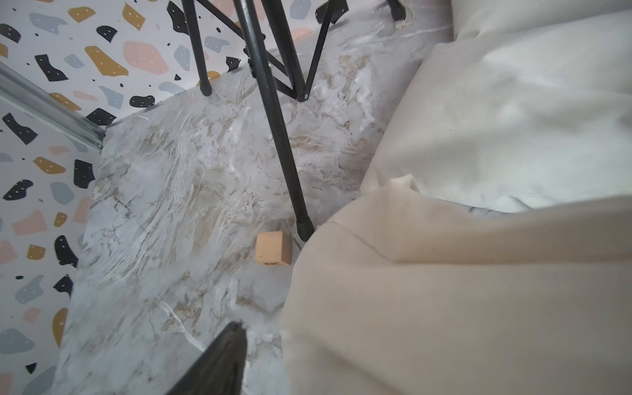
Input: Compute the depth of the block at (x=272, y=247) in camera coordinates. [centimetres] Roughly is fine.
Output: 23
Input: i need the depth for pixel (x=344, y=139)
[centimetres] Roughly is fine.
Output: 29
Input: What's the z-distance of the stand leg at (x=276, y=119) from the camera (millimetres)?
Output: 172
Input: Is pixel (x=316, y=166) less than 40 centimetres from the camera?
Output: yes
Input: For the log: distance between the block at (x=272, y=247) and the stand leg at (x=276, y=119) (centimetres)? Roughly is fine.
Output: 12
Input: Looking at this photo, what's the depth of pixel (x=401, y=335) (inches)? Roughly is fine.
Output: 7
